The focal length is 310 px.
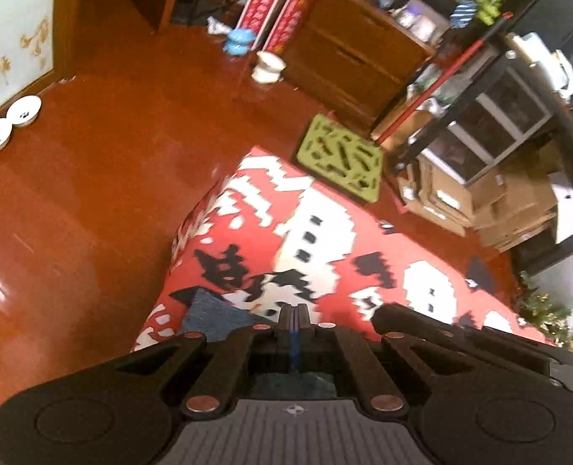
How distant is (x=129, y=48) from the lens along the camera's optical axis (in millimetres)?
1003

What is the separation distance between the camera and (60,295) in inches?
21.83

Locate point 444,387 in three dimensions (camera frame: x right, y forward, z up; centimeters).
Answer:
(3.6, 5.9, -3.5)

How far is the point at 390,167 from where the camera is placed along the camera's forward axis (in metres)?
1.22

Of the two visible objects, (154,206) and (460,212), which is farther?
(460,212)

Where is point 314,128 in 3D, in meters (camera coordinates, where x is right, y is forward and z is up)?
(0.100, 1.077, 0.371)

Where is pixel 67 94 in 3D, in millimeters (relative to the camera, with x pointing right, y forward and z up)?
(-735, 782, 464)

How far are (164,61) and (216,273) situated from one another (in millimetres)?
1186

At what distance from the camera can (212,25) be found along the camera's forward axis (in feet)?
4.04

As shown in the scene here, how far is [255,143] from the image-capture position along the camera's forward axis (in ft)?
3.34

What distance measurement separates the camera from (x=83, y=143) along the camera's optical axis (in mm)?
740

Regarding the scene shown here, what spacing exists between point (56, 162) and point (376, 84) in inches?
45.14

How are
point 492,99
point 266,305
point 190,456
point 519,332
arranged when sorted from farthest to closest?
point 492,99 → point 519,332 → point 266,305 → point 190,456

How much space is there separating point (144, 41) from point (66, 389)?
4.674 feet

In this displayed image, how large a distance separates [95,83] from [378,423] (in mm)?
1189

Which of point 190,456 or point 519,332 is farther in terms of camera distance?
point 519,332

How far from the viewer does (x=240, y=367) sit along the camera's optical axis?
7.5 centimetres

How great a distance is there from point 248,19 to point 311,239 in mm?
1360

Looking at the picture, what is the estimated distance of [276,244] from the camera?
0.22 m

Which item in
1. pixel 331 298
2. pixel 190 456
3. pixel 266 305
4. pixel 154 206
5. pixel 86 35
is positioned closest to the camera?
pixel 190 456

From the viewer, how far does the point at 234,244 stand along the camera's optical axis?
0.21 metres

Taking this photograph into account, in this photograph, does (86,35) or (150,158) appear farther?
(86,35)

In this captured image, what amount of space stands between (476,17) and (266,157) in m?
1.09
